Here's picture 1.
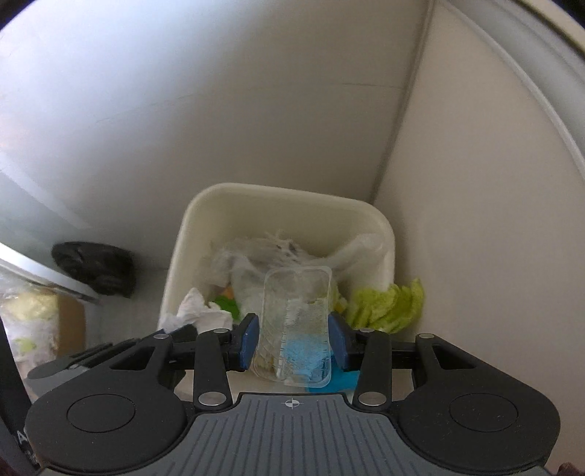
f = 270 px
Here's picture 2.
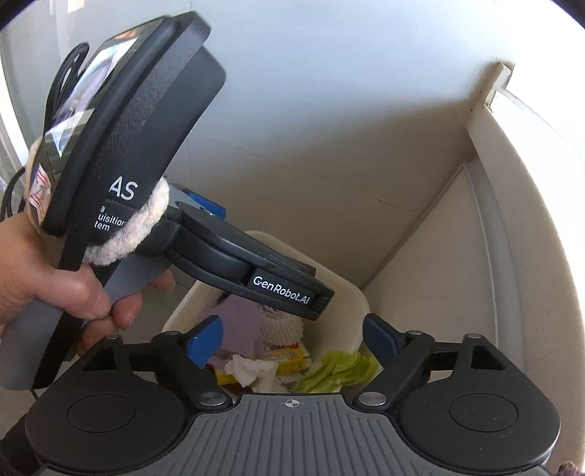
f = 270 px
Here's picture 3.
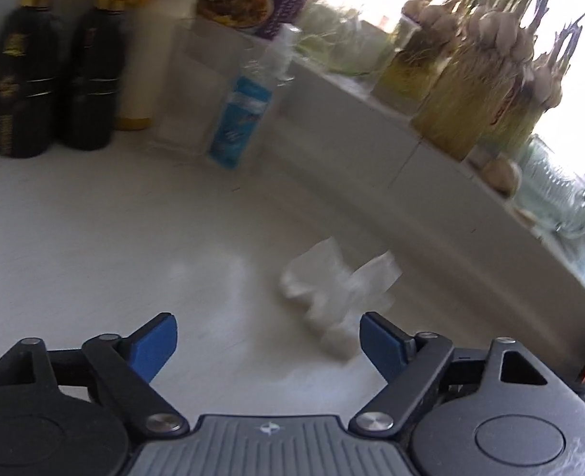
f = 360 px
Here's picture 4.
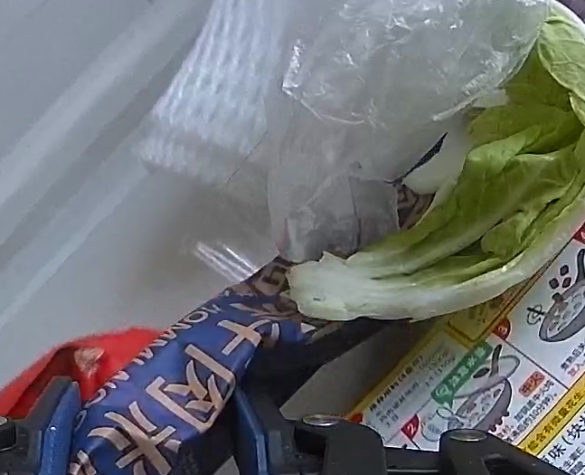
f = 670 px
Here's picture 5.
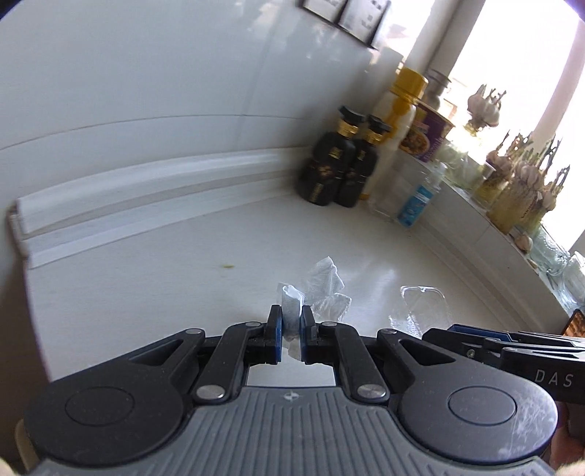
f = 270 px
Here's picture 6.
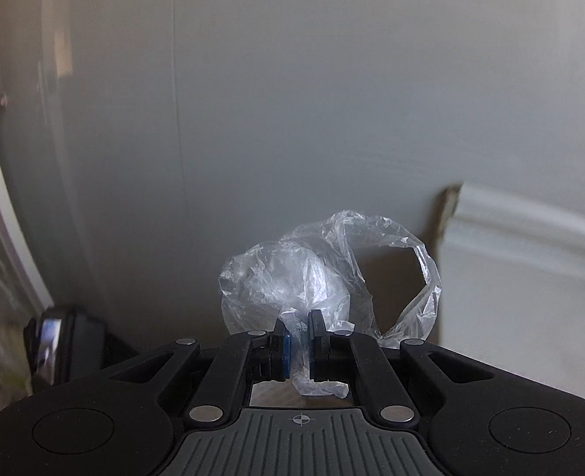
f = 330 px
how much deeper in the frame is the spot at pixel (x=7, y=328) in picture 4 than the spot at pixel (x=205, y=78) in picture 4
Depth difference is 3.7 inches.
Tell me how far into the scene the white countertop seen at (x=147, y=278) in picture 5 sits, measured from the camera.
Roughly 7.9 inches from the viewpoint.
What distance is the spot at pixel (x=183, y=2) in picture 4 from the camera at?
I'd estimate 14.7 inches.
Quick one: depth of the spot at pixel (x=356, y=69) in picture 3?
Roughly 10.7 inches.
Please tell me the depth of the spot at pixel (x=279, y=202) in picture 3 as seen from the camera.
It's 11.2 inches away.
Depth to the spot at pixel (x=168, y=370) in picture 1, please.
About 2.8 inches from the camera.
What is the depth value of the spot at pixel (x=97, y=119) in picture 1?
Approximately 10.1 inches.
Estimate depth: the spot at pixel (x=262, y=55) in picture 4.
I'd say 9.9 inches.
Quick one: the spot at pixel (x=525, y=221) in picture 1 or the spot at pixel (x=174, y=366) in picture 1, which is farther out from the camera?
The more distant is the spot at pixel (x=525, y=221) in picture 1.
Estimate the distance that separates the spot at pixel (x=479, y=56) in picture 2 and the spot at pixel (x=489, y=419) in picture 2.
It comes to 11.3 inches.
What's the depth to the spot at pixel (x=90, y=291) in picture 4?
Around 12.9 inches.
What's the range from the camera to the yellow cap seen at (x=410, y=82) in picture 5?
It's about 11.8 inches away.
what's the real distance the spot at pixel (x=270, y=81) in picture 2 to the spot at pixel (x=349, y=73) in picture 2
~3.7 inches
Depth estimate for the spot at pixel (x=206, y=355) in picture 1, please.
It's 2.9 inches away.
